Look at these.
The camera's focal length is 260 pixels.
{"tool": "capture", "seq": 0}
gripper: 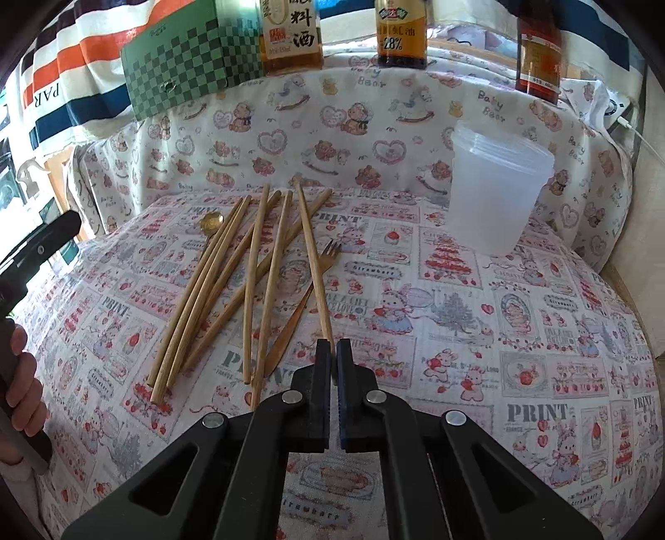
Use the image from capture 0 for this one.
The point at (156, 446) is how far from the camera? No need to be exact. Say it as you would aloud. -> Ten centimetres.
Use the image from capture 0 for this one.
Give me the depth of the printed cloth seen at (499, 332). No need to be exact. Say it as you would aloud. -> Fifteen centimetres.
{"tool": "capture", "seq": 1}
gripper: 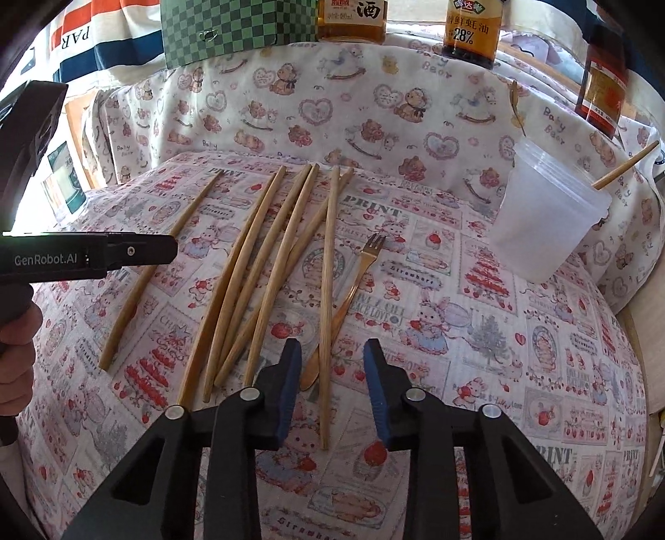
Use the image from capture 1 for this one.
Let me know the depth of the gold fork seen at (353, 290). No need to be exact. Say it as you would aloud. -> Sixteen centimetres.
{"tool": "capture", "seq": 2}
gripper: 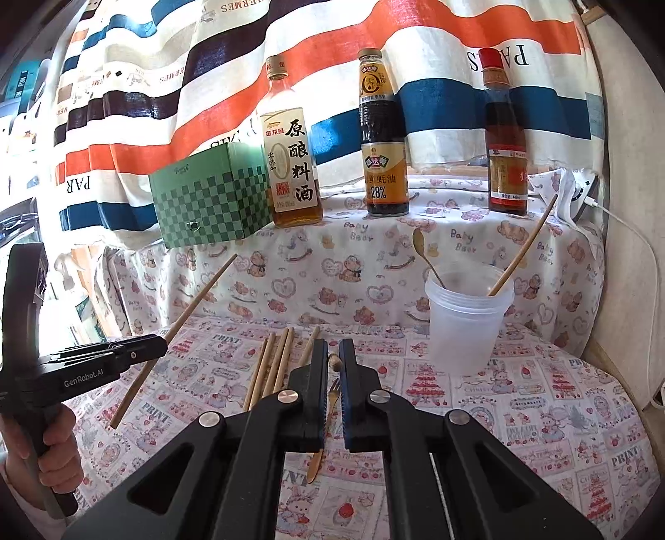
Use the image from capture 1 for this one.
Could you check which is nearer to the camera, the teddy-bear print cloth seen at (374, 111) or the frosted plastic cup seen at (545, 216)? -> The frosted plastic cup.
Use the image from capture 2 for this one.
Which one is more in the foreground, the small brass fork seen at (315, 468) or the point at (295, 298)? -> The small brass fork seen at (315, 468).
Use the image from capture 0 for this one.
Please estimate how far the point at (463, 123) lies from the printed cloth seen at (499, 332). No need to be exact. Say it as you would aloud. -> Eighteen centimetres.
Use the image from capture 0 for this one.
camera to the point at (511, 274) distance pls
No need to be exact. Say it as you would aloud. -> Eighteen centimetres.
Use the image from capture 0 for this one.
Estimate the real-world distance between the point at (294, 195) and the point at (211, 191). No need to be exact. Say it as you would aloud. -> Fourteen centimetres.
